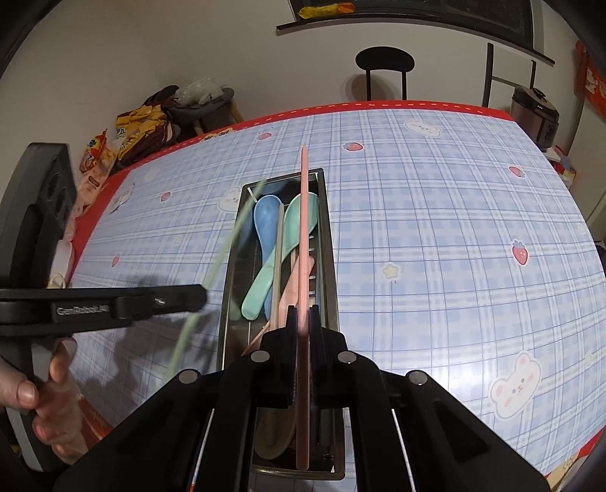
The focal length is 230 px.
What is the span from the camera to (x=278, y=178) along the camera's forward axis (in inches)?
10.12

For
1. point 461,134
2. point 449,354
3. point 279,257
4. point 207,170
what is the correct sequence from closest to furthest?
point 449,354
point 279,257
point 461,134
point 207,170

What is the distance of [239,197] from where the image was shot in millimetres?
322

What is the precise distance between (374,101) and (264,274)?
0.428 m

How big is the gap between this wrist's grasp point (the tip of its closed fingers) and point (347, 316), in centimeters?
8.2

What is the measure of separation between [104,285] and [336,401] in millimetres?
449

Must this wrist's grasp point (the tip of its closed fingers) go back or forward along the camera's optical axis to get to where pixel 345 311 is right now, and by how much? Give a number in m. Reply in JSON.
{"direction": "forward", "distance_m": 0.072}

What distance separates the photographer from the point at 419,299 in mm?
187

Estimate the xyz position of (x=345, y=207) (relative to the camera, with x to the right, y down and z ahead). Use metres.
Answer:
(0.051, -0.052, 0.263)

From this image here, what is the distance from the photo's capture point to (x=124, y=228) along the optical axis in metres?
0.387

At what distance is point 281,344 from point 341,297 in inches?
5.10

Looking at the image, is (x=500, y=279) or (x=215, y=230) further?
(x=215, y=230)

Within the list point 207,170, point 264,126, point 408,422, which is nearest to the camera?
point 408,422

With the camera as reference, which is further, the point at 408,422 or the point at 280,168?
the point at 280,168

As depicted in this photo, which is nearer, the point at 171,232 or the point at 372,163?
the point at 372,163

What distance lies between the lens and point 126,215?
0.414m

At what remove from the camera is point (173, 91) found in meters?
0.860

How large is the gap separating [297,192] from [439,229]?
0.166 m

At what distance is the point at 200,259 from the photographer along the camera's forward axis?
10.98 inches

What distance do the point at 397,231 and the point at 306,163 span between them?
118mm

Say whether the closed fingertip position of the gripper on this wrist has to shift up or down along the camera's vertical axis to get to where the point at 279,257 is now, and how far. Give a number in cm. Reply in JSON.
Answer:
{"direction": "up", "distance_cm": 3.1}

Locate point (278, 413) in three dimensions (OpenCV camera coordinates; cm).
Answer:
(-1.8, 12.5, 14.8)

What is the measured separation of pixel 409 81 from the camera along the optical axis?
84.0cm

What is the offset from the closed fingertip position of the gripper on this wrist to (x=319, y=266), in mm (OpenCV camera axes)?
(15, -23, 81)

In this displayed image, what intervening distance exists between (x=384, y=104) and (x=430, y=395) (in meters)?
0.495

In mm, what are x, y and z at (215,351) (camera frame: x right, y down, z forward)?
(-87, 100, 209)

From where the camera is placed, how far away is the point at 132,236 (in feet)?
1.181
